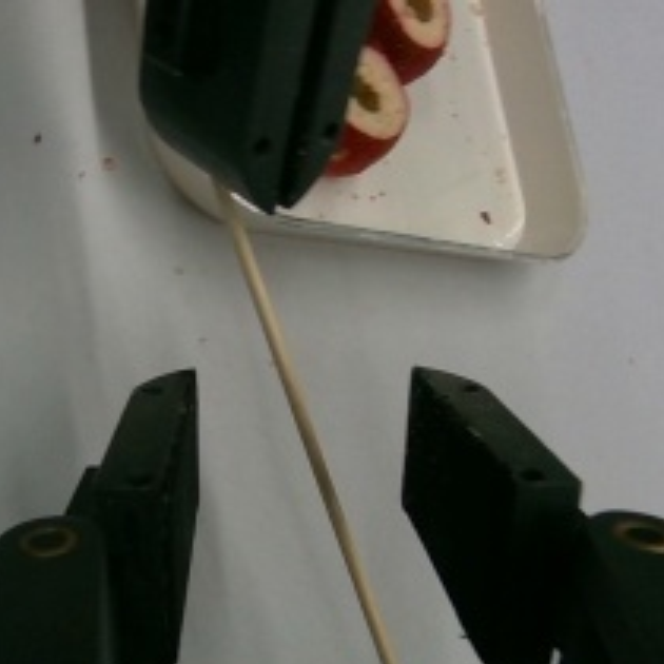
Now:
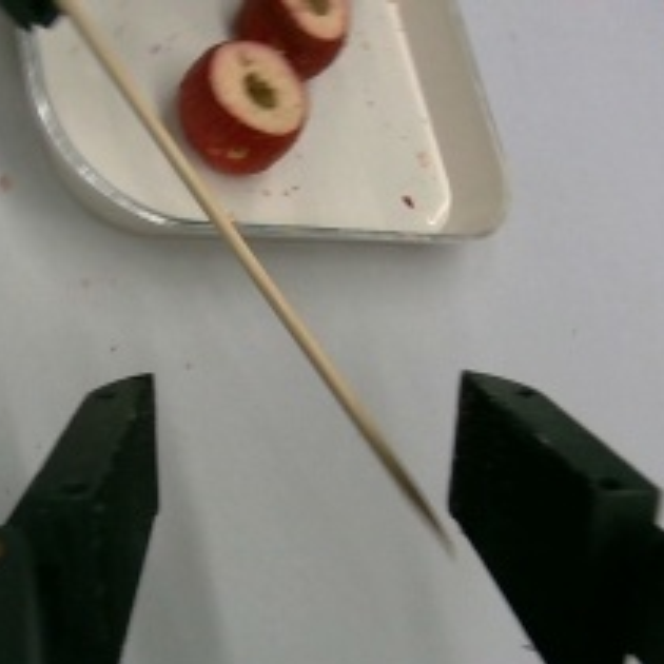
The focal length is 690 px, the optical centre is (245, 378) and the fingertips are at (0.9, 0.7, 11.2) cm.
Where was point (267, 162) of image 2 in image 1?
[363, 166]
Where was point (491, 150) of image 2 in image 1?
[573, 174]
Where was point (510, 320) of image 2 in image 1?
[571, 345]
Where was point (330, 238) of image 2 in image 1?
[411, 247]
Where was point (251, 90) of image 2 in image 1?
[356, 92]
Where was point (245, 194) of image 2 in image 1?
[335, 196]
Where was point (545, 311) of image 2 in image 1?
[604, 338]
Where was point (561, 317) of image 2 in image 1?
[618, 346]
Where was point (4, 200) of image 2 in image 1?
[107, 180]
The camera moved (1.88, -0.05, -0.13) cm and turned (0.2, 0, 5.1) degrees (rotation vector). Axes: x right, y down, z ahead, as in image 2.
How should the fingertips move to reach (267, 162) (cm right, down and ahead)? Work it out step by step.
Same point in image 1: (363, 166)
Lens distortion: small
With the camera's turn undone = (363, 166) rotated by (-0.2, 0, -5.1) degrees = (344, 159)
Shift in x = 344 − 267 = 77 px
Pixels from centre = 344 − 245 = 99 px
Depth = (focal length × move right − pixels from centre × move ahead) ÷ shift = (690 × 1.88 − 99 × (-0.13)) ÷ 77 = (1297.2 − (-12.87)) ÷ 77 = 1310.07 ÷ 77 = 17.0 cm
Right of the camera = (x − centre x) × depth ÷ focal length = (267 − 245) × 17.0 ÷ 690 = 0.5 cm
Down from the camera = (y − centre y) × depth ÷ focal length = (162 − 378) × 17.0 ÷ 690 = -5.3 cm
Offset = (right, down, depth) − fingertips = (0.5, -5.3, 17.0) − (0.9, 0.7, 11.2) = (-0.4, -6.0, 5.8) cm
If I closed now, would that point be between the fingertips? no
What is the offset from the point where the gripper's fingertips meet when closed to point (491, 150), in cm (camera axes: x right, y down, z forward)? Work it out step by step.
Same point in image 1: (573, 174)
Lens distortion: small
With the camera's turn undone = (573, 174) rotated by (-0.2, 0, -5.1) degrees = (553, 148)
Shift in x = 553 − 491 = 62 px
Pixels from centre = 553 − 245 = 308 px
Depth = (focal length × move right − pixels from centre × move ahead) ÷ shift = (690 × 1.88 − 308 × (-0.13)) ÷ 62 = (1297.2 − (-40.04)) ÷ 62 = 1337.24 ÷ 62 = 21.6 cm
Right of the camera = (x − centre x) × depth ÷ focal length = (491 − 245) × 21.6 ÷ 690 = 7.7 cm
Down from the camera = (y − centre y) × depth ÷ focal length = (150 − 378) × 21.6 ÷ 690 = -7.1 cm
Offset = (right, down, depth) − fingertips = (7.7, -7.1, 21.6) − (0.9, 0.7, 11.2) = (6.8, -7.8, 10.4) cm
If I closed now, would that point be between the fingertips? no
